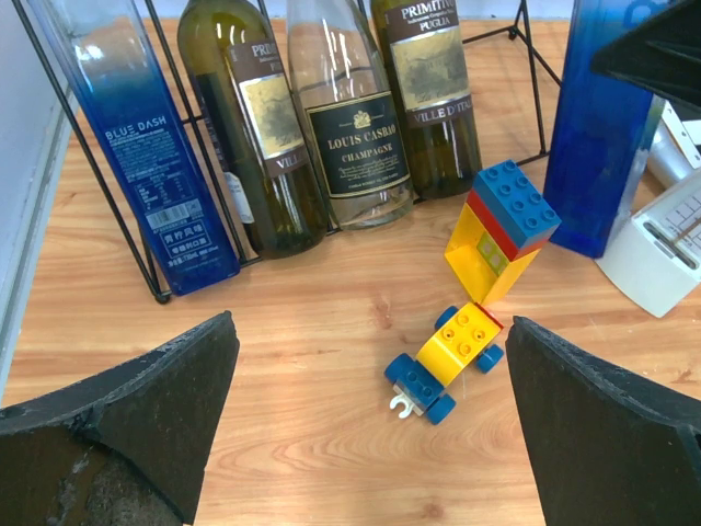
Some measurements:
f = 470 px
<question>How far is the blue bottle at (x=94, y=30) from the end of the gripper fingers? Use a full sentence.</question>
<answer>Distance from the claw tips to the blue bottle at (x=94, y=30) is estimated at 31.0 cm.</answer>
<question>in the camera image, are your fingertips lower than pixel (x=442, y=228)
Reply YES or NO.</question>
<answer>YES.</answer>
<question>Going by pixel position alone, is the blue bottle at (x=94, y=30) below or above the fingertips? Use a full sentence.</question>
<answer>The blue bottle at (x=94, y=30) appears above the fingertips in the picture.</answer>
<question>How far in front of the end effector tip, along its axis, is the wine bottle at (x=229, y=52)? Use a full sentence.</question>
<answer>Along where the gripper points, the separation between its tips and the wine bottle at (x=229, y=52) is 26.5 cm.</answer>
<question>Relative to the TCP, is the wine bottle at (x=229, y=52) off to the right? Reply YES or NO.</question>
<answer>NO</answer>
